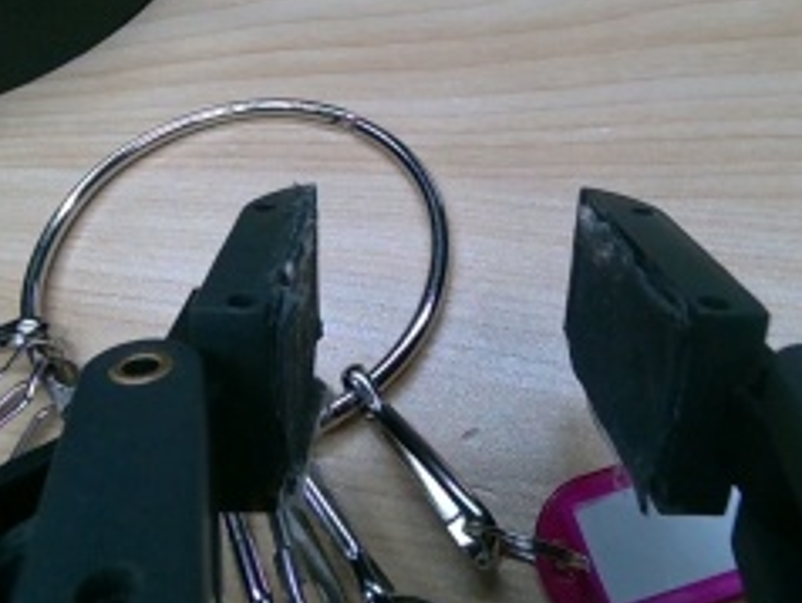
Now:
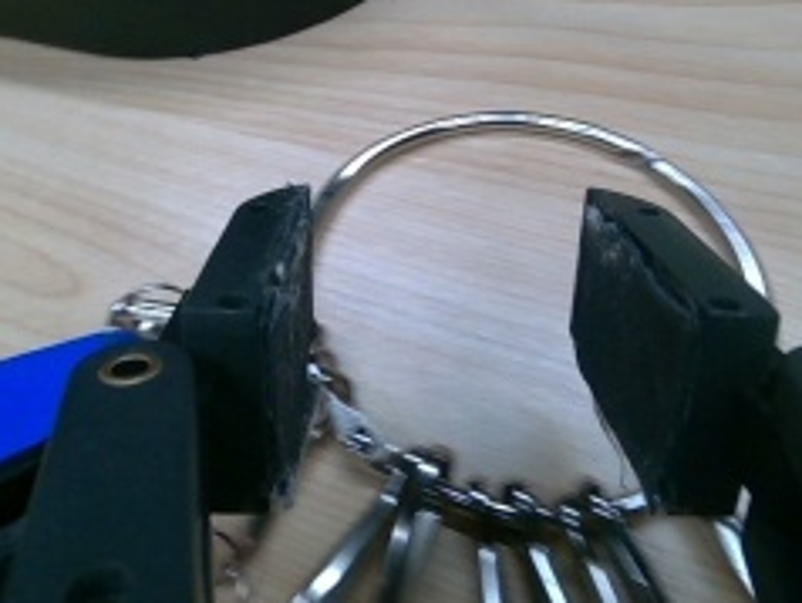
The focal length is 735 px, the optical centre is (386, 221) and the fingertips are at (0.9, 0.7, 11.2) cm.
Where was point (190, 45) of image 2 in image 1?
out of view
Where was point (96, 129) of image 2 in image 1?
out of view
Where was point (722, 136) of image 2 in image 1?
[424, 89]
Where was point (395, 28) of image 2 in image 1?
[145, 49]
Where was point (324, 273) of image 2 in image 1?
[67, 276]
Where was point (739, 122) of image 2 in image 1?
[438, 75]
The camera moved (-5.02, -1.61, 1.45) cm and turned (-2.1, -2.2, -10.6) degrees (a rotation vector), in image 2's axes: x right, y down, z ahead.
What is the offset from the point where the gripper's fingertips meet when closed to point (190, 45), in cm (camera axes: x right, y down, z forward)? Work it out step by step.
Same point in image 1: out of view, so can't triangulate
Estimated depth ≈ 18.1 cm
Right of the camera = (x - centre x) · depth / focal length = (190 - 386) · 18.1 / 735 = -4.8 cm
Down from the camera = (y - centre y) · depth / focal length = (45 - 221) · 18.1 / 735 = -4.3 cm
From the fingertips = (right, down, depth) - fingertips = (-4.8, -4.3, 18.1) - (0.9, 0.7, 11.2) = (-5.7, -5.0, 6.9) cm
Between the fingers? no
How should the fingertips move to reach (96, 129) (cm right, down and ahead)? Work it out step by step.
Same point in image 1: out of view, so can't triangulate
Estimated depth ≈ 17.2 cm
Right of the camera = (x - centre x) · depth / focal length = (96 - 386) · 17.2 / 735 = -6.8 cm
Down from the camera = (y - centre y) · depth / focal length = (129 - 221) · 17.2 / 735 = -2.2 cm
From the fingertips = (right, down, depth) - fingertips = (-6.8, -2.2, 17.2) - (0.9, 0.7, 11.2) = (-7.7, -2.9, 6.0) cm
Between the fingers? no
